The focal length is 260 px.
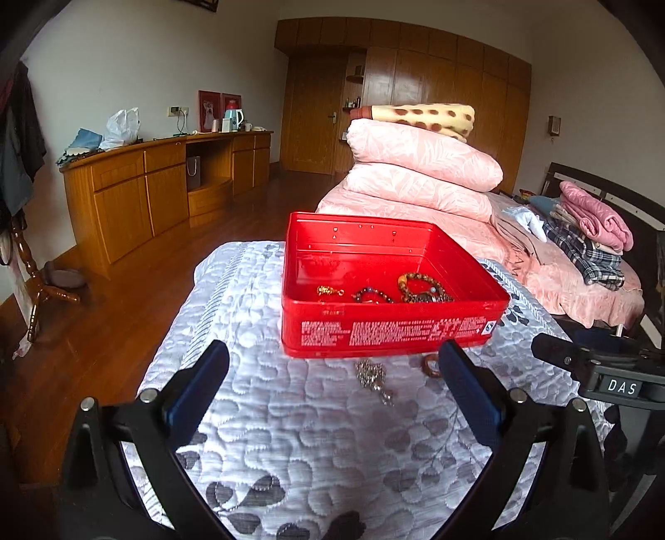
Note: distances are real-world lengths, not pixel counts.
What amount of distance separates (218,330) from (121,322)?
1017mm

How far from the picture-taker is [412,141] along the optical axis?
0.849 metres

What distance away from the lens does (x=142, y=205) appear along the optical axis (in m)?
1.167

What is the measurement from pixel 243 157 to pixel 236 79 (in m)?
1.167

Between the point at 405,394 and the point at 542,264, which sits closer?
the point at 405,394

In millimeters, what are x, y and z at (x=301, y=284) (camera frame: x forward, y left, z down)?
(341, 44, 16)

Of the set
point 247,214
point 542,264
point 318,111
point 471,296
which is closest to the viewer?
point 471,296

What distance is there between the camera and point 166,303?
998 mm

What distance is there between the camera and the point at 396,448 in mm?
162

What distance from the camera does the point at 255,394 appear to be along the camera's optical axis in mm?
193

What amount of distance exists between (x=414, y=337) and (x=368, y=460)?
125 millimetres

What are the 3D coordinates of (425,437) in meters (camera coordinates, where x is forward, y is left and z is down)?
(0.170, -0.075, 0.136)

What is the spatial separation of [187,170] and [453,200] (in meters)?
1.705

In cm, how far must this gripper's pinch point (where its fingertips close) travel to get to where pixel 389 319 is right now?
10.1

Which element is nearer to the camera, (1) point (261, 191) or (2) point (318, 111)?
(1) point (261, 191)

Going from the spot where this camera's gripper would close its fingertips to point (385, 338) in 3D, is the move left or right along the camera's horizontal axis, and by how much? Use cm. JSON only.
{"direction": "right", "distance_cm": 4.8}

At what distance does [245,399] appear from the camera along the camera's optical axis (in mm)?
186

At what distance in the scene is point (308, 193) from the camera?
2780 millimetres

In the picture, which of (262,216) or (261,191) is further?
(261,191)

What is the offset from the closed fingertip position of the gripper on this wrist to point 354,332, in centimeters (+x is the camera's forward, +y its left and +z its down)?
(9.2, -1.8, 1.8)

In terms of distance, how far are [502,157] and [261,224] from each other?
3.249m

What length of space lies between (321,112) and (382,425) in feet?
13.560

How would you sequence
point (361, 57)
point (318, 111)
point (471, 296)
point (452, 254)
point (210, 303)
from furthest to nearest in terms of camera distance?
1. point (318, 111)
2. point (361, 57)
3. point (452, 254)
4. point (471, 296)
5. point (210, 303)

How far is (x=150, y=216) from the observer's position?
4.109 feet

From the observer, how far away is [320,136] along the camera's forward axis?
3567 millimetres

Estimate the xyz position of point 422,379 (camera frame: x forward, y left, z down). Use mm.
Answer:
(224, -87, 105)

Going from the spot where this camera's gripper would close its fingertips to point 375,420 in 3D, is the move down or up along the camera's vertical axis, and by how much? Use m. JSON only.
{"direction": "down", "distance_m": 0.087}
